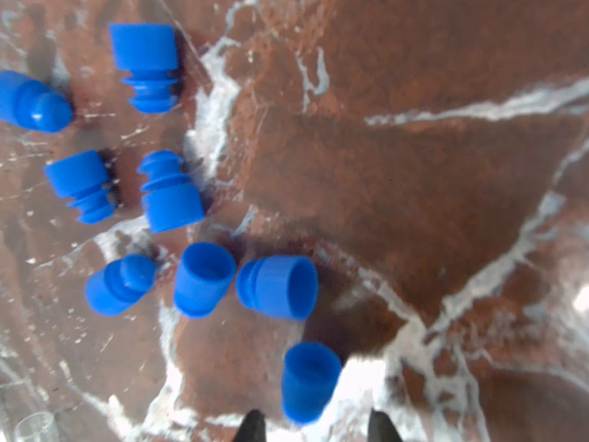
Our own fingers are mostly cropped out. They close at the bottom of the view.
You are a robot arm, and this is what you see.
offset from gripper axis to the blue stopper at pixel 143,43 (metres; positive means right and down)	[-0.04, -0.08]
